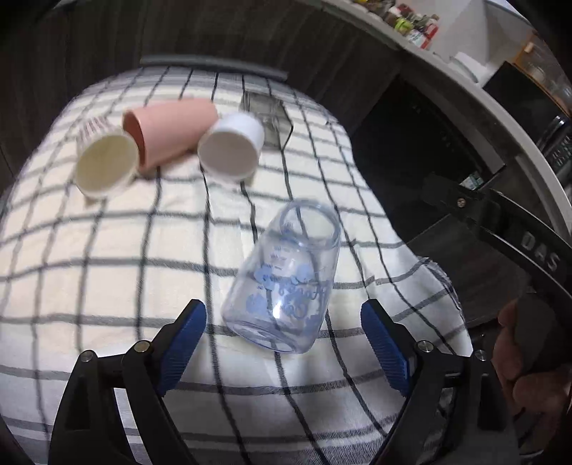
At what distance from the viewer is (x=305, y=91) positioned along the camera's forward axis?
75.7 cm

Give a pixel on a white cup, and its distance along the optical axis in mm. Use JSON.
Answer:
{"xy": [231, 148], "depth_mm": 209}

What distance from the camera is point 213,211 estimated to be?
216mm

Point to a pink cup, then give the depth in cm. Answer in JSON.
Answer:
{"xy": [172, 132], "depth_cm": 18.6}

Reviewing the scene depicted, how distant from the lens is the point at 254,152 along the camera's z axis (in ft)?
0.695

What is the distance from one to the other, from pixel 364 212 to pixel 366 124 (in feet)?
2.570

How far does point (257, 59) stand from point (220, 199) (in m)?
0.742

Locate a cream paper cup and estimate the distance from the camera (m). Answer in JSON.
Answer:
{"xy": [107, 166], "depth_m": 0.158}

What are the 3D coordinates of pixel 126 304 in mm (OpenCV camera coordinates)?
(-129, 51, 142)

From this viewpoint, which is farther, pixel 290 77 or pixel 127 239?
pixel 290 77

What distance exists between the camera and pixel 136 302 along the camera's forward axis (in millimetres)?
146

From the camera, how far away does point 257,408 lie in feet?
0.466

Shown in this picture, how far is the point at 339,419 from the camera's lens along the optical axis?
152 millimetres

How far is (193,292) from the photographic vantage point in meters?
0.172

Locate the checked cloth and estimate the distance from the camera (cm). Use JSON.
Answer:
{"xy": [107, 250], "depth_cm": 15.4}

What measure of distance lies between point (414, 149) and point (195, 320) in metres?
0.828

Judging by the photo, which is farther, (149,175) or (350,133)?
(350,133)

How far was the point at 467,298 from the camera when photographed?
0.447 meters

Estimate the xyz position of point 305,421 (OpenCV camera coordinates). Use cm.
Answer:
(1.9, 15.6, 14.5)

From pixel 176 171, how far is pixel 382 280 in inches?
11.12

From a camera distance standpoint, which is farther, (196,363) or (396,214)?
(396,214)
